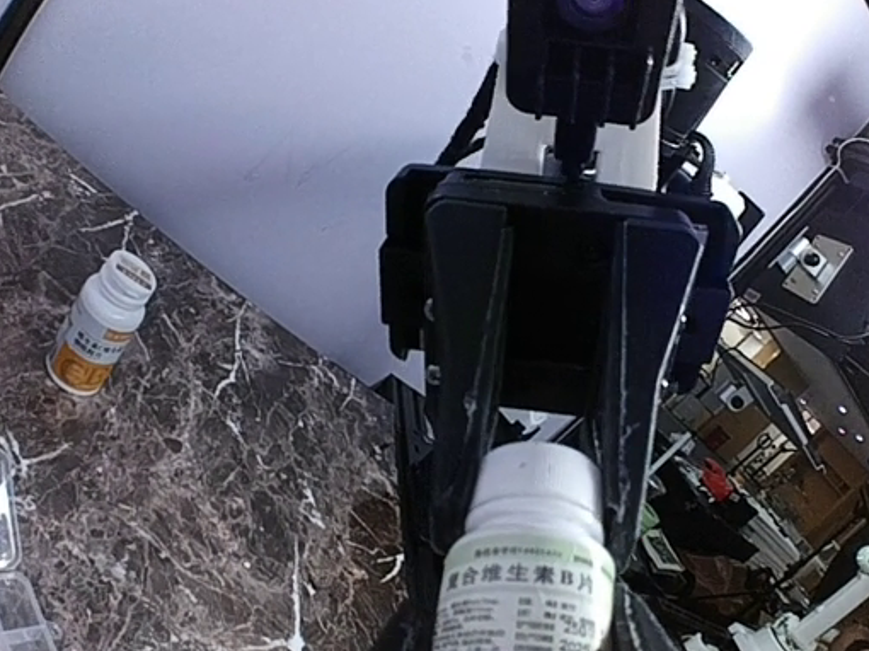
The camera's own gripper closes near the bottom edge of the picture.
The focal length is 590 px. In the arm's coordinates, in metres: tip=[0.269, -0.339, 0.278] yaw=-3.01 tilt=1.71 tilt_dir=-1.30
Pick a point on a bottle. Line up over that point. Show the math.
Bottle: pixel (523, 624)
Where the gripper would land: (521, 623)
Offset right in the image ≈ -0.010 m
Offset up in the image ≈ -0.016 m
Image right, in the arm's axes = (cos(yaw), sin(yaw)) = (cos(-3.01), sin(-3.01)) = (-0.991, -0.131)
Image up, in the arm's axes = (-sin(yaw), cos(yaw)) = (0.131, -0.991)
Move = offset right × image right + offset up × image up = -0.010 × (-0.991, -0.131) + (-0.016) × (0.131, -0.991) = (0.008, 0.017) m
Target = tip + move = (0.269, -0.339) + (0.008, 0.017) = (0.277, -0.322) m
Distance to move = √(0.008² + 0.017²) = 0.019 m
Lined up before the move (within 0.02 m)? 0.019 < 0.02, so yes
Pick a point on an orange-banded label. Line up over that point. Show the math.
Orange-banded label: pixel (80, 374)
Where the gripper would land: (521, 623)
Offset right in the image ≈ -0.191 m
Offset up in the image ≈ 0.235 m
Image right, in the arm's axes = (cos(yaw), sin(yaw)) = (cos(-3.01), sin(-3.01)) = (-0.991, -0.131)
Image up, in the arm's axes = (-sin(yaw), cos(yaw)) = (0.131, -0.991)
Move = offset right × image right + offset up × image up = -0.191 × (-0.991, -0.131) + 0.235 × (0.131, -0.991) = (0.220, -0.208) m
Target = tip + move = (0.269, -0.339) + (0.220, -0.208) = (0.489, -0.547) m
Distance to move = √(0.220² + (-0.208)²) = 0.303 m
Lined up before the move (within 0.02 m)? 0.303 ≥ 0.02, so no
